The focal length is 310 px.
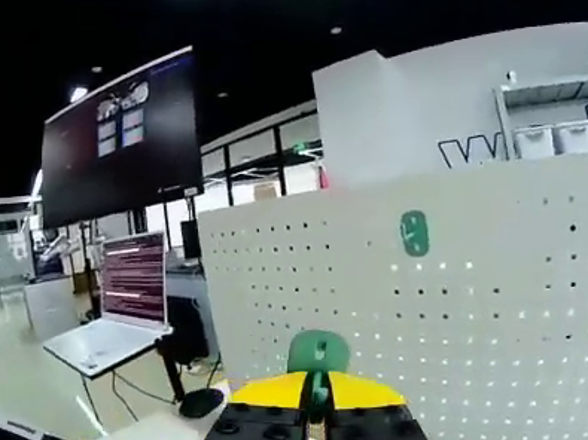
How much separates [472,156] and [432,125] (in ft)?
1.473

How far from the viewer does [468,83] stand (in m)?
2.244

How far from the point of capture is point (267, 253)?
0.405 meters

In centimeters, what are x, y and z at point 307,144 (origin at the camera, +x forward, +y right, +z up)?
(384.5, 16.2, 93.5)

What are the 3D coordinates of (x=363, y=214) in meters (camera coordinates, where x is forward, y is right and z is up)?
(0.316, 0.071, 0.005)

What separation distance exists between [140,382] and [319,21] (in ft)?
10.462

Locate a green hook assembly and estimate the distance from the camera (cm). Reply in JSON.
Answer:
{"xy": [320, 354], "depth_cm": 12.1}

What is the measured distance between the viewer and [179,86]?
61.6cm

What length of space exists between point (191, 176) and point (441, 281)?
0.511 m

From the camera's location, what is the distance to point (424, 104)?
2498 mm

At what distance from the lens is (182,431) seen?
0.435 meters

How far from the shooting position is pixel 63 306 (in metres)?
3.119

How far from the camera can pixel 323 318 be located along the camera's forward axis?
0.358 meters

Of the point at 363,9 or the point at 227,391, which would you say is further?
the point at 363,9

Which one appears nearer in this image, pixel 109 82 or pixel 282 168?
pixel 109 82

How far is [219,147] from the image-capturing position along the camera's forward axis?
4864 millimetres

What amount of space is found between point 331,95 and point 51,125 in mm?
2617

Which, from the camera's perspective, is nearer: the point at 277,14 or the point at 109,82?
the point at 109,82
